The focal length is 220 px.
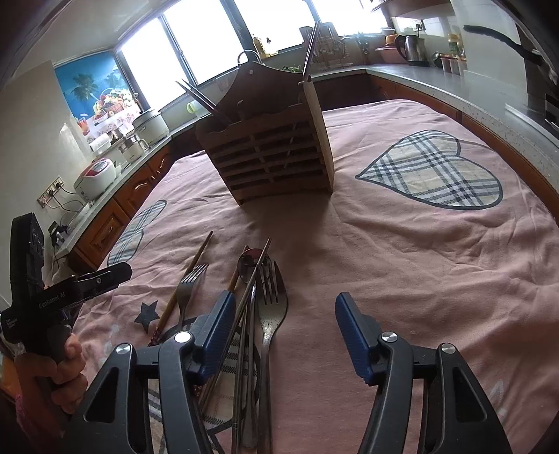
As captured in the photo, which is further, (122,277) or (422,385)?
(122,277)

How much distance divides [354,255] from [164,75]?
8.480 ft

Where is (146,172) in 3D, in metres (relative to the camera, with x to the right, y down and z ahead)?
(-0.887, -0.433, 1.130)

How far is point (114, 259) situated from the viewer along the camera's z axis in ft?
1.16

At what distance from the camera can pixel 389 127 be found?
0.34 m

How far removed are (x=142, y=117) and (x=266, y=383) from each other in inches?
76.60

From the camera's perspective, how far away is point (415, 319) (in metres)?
0.12

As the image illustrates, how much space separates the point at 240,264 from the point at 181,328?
0.09 meters

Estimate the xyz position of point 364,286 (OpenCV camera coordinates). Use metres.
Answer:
(0.062, 0.037, 0.157)

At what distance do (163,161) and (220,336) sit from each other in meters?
1.56

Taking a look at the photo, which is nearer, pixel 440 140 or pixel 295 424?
pixel 295 424

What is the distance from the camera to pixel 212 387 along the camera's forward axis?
139 millimetres

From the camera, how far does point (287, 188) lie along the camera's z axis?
273 millimetres

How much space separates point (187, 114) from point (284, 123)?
210.3 centimetres

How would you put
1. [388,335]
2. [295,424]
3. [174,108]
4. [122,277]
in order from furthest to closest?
[174,108], [122,277], [295,424], [388,335]

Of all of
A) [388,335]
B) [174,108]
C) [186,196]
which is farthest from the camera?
[174,108]

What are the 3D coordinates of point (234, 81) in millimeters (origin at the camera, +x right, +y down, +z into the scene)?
(-67, -213, 227)

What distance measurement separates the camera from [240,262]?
20.9 centimetres

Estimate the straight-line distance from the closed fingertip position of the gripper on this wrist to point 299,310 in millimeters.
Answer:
43

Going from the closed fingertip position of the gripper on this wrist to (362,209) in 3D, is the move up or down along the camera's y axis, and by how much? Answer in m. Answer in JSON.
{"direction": "up", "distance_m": 0.069}

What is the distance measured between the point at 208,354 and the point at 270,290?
0.12 m

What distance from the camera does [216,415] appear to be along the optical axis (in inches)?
4.78

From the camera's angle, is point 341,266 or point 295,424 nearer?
point 295,424

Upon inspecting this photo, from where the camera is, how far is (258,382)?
13.5 centimetres

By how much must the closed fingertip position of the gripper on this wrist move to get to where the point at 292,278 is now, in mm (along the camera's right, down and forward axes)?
(6, -2, 61)

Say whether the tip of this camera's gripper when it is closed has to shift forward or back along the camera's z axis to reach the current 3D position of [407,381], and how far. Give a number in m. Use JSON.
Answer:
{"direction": "back", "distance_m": 0.079}

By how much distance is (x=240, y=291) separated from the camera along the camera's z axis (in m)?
0.20
